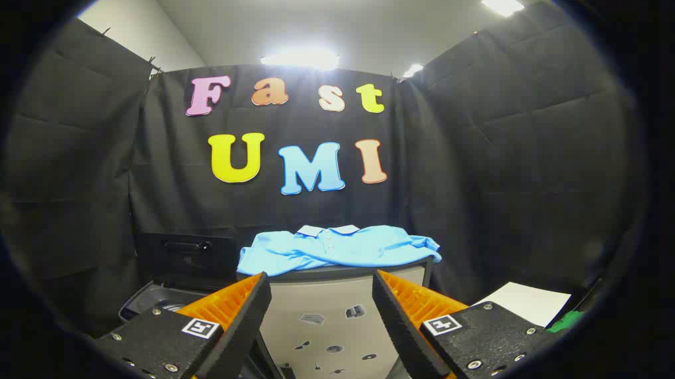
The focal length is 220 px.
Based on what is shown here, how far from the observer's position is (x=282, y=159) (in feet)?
3.88

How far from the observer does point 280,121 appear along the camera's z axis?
1.20 m

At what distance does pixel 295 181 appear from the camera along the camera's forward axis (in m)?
1.18

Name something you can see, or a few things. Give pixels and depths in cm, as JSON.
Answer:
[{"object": "cabinet", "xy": [325, 336], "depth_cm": 34.7}, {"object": "blue shirt", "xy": [338, 248], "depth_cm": 44.1}]

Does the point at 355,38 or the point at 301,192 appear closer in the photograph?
the point at 301,192

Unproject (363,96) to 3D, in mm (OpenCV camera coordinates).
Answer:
(184, -730, 1364)

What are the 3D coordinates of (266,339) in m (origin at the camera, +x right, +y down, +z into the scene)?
(-0.141, 0.364, 0.332)

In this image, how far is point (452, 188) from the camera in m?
0.98

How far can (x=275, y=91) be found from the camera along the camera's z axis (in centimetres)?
120.7

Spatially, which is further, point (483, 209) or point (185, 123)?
point (185, 123)

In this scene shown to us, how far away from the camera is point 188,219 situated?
3.096 ft

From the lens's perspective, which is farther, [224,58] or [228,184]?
[224,58]

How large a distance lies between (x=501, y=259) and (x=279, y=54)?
3.16 metres

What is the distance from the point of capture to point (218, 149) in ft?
3.51

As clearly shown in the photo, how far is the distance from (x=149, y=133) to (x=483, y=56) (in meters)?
1.83

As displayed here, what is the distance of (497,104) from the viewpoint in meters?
0.67

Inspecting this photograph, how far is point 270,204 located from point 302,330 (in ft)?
2.88

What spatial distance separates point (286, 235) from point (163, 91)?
134.7 centimetres
